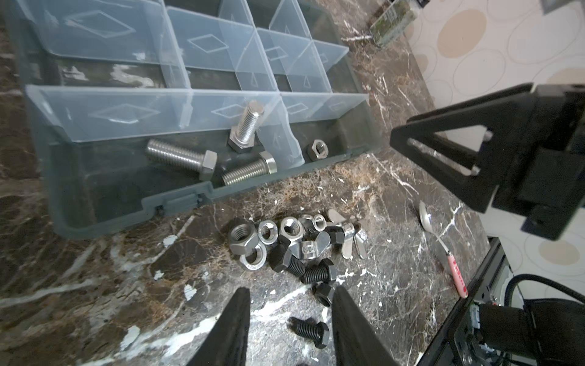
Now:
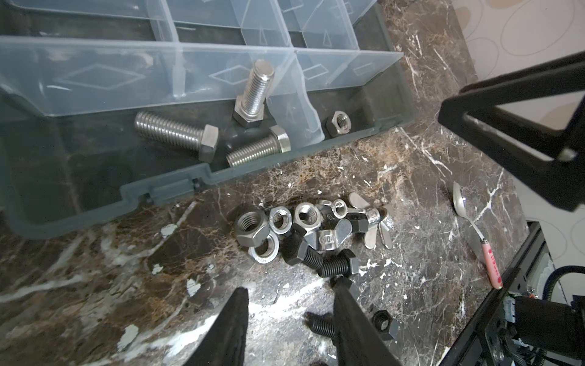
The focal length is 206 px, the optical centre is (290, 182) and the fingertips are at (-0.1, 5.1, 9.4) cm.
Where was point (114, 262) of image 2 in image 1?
[121, 268]
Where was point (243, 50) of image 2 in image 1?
[240, 94]
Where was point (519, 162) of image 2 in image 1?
[448, 178]
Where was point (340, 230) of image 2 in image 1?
[320, 241]
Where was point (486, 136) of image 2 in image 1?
[424, 157]
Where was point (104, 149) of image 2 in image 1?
[117, 169]
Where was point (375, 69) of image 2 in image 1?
[346, 106]
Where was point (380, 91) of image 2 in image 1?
[352, 123]
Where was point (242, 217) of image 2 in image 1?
[234, 228]
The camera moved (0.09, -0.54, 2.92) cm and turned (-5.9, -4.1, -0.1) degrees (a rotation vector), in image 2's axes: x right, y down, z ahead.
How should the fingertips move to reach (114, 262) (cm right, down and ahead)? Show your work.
Same point in image 1: (121, 268)
Lens distortion: small
With the camera's turn undone = (121, 268) rotated by (5.9, 4.1, 0.1) degrees = (149, 240)
Parallax in x = 149 - 114 = 35 px
Pixels from centre = 149 - 290 = -141 px
Depth = (focal length * move right - pixels from centre * move ahead) / parallax = (206 * 0.09 - (-141) * 2.92) / 35 = (18.54 - (-411.72)) / 35 = 430.26 / 35 = 12.3 cm
Right of the camera ≈ -10.6 cm
Down from the camera ≈ 4.5 cm
From the fingertips = (right, down, depth) - fingertips = (-10.6, 4.5, 12.3) - (-0.1, 5.1, 9.4) = (-10.5, -0.6, 2.9) cm
If I closed now, would that point be between the fingertips? no
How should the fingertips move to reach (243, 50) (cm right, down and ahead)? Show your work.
Same point in image 1: (240, 94)
Lens distortion: small
With the camera's turn undone = (240, 94) rotated by (5.9, 4.1, 0.1) degrees = (253, 69)
Parallax in y = 69 - 50 = 19 px
Pixels from centre = 69 - 182 = -113 px
Depth = (focal length * move down - pixels from centre * move ahead) / parallax = (206 * (-0.54) - (-113) * 2.92) / 19 = (-111.24 - (-329.96)) / 19 = 218.72 / 19 = 11.5 cm
Right of the camera ≈ -2.6 cm
Down from the camera ≈ -6.9 cm
From the fingertips = (right, down, depth) - fingertips = (-2.6, -6.9, 11.5) - (-0.1, 5.1, 9.4) = (-2.5, -12.0, 2.1) cm
If I closed now, would that point be between the fingertips? no
